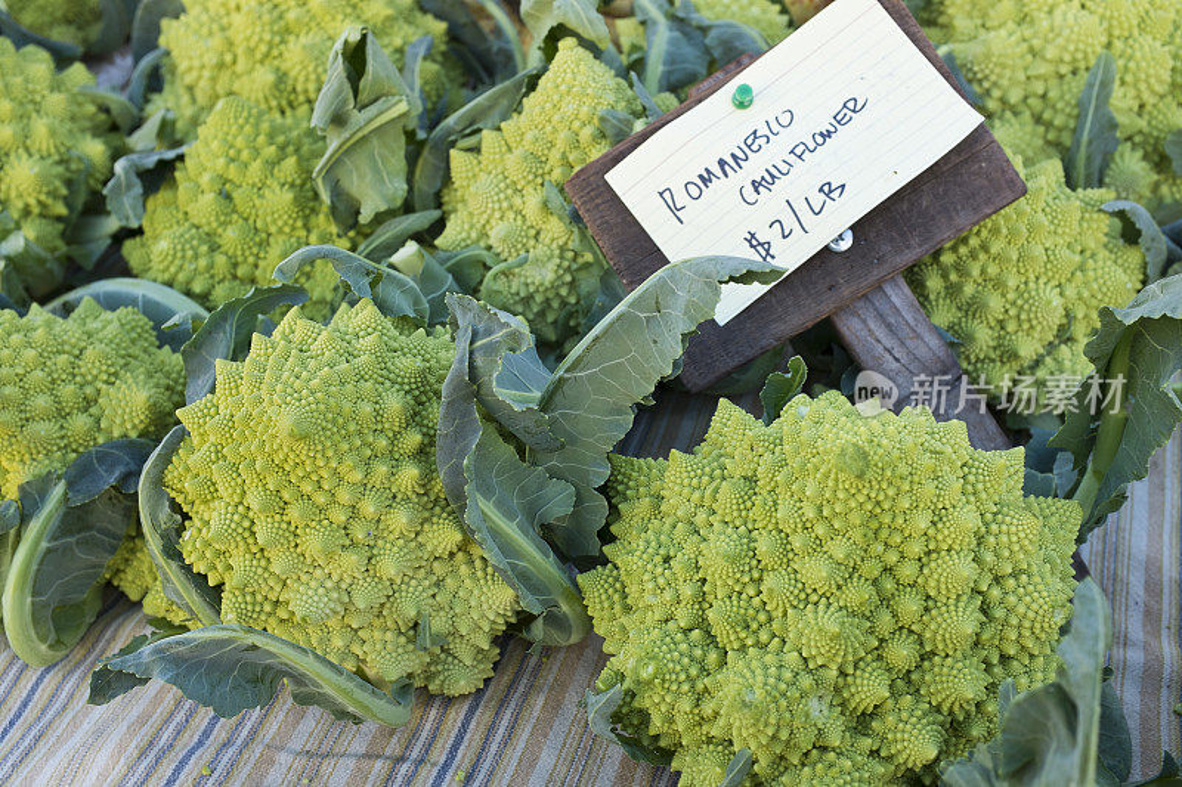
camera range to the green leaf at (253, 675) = 427 mm
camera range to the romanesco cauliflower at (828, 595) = 410 mm
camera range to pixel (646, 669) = 405 mm
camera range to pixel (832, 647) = 396 mm
